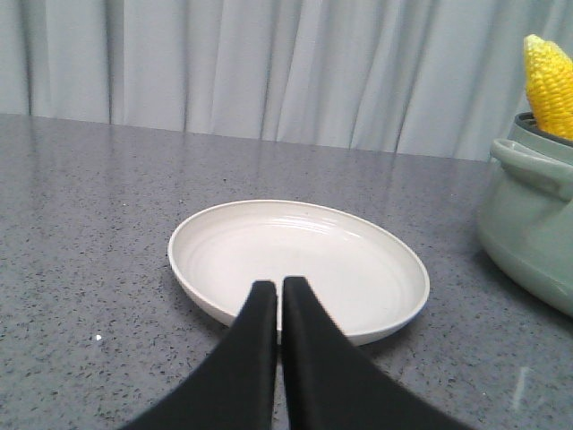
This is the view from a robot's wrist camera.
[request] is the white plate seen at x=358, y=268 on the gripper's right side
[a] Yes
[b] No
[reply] a
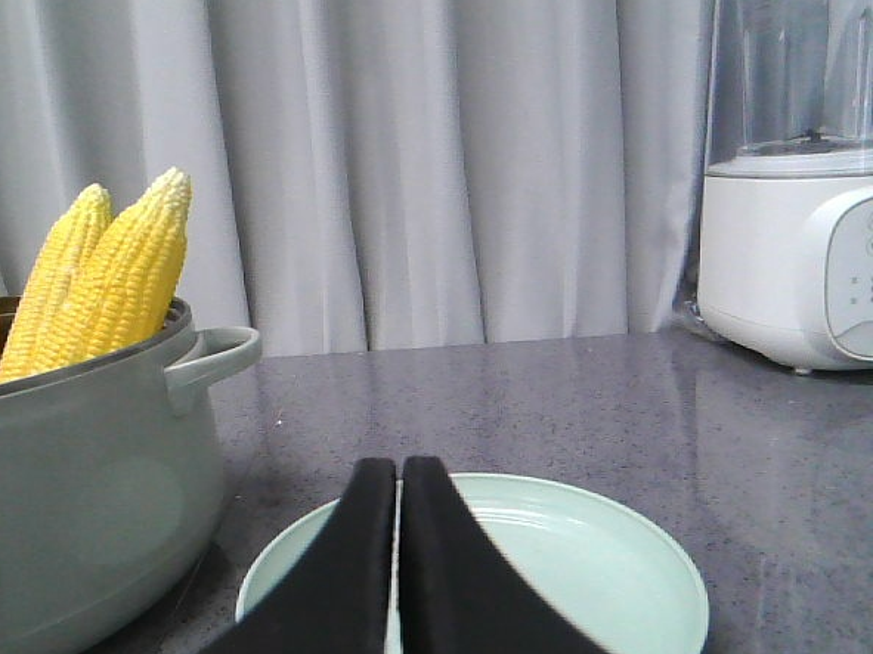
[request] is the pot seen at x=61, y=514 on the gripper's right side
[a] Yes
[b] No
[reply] b
